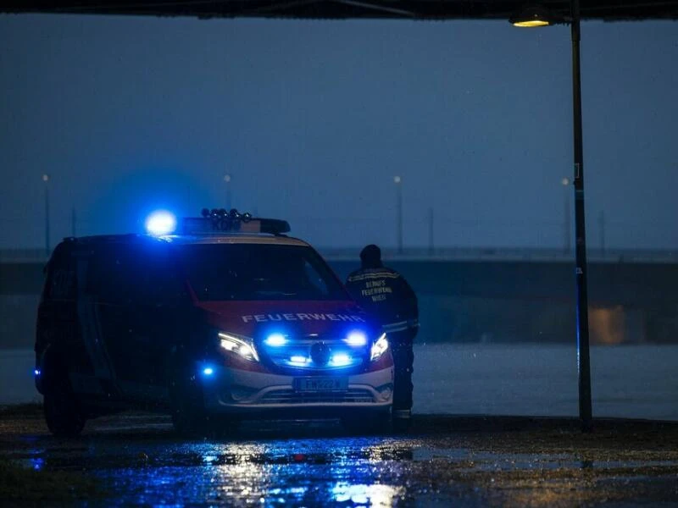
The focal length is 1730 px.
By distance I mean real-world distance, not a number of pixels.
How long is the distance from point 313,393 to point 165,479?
12.1 ft

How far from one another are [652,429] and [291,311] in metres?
3.85

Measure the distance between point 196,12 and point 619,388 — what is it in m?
20.7

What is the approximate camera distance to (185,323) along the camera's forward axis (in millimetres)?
15555

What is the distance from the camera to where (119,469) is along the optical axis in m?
12.7

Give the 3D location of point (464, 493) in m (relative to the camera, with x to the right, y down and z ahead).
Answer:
(0.79, 1.52, 10.99)

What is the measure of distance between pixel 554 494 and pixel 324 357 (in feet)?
16.2

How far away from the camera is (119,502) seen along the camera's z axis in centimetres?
1061

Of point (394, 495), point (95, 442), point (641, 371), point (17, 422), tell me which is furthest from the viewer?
point (641, 371)

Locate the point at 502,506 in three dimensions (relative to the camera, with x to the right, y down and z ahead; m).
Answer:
(0.97, 1.51, 10.29)

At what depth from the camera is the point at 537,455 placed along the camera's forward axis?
13.8 meters

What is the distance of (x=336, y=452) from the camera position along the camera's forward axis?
14.0m

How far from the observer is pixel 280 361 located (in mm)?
15383

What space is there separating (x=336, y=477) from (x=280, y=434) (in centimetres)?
461

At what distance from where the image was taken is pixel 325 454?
13820 millimetres

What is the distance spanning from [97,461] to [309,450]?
180cm

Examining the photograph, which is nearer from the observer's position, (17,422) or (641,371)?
(17,422)

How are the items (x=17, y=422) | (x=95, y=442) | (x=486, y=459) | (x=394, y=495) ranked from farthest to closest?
(x=17, y=422) > (x=95, y=442) > (x=486, y=459) > (x=394, y=495)

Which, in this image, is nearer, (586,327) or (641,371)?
(586,327)

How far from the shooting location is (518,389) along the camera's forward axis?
3712cm

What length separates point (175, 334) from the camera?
15656 mm

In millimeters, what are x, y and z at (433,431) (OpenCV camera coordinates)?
(927, 1742, 16969)

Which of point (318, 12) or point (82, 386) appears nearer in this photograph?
point (82, 386)
